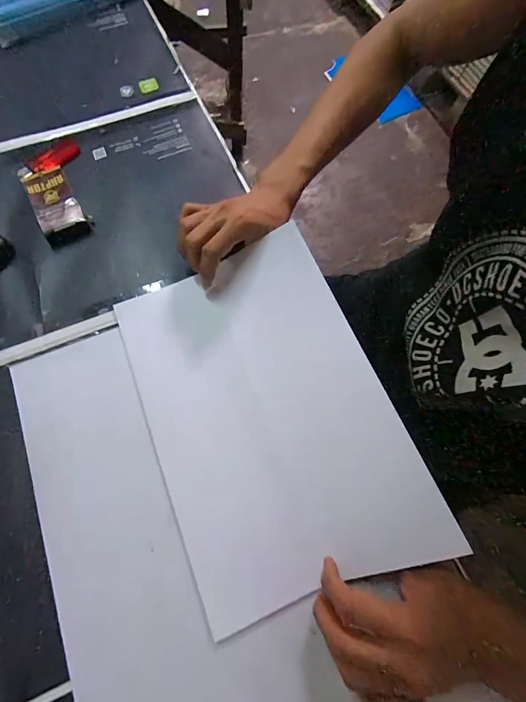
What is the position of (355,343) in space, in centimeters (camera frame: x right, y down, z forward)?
(8.5, -1.3, 34.0)

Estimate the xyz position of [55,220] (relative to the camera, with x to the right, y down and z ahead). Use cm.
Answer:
(-23.6, -15.1, 33.1)

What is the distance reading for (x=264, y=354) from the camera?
355 mm

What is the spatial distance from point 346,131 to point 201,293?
9.88 inches

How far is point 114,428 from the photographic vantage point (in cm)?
36.2

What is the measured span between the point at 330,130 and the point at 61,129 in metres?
0.35

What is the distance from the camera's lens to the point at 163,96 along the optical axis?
0.41 m

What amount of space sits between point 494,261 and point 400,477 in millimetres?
200

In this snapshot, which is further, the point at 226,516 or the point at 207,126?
the point at 207,126

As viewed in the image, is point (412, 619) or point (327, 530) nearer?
point (412, 619)

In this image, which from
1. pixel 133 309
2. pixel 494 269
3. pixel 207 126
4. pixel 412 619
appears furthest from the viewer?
pixel 207 126

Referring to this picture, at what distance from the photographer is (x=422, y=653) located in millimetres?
259

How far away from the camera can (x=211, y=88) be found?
1405 mm

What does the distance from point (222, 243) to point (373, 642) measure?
12.76 inches

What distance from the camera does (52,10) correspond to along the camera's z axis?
15.91 inches

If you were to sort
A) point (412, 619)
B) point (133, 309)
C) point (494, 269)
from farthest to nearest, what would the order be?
point (133, 309) > point (494, 269) > point (412, 619)

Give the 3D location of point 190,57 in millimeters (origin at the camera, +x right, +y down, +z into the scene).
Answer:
(-337, -1367, 1341)

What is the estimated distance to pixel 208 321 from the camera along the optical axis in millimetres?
350

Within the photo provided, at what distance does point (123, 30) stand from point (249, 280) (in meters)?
0.50

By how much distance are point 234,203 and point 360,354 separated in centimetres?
19.6

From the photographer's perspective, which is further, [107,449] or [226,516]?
[107,449]

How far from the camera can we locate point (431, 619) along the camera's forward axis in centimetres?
26.8

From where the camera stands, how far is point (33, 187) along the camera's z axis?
0.34m
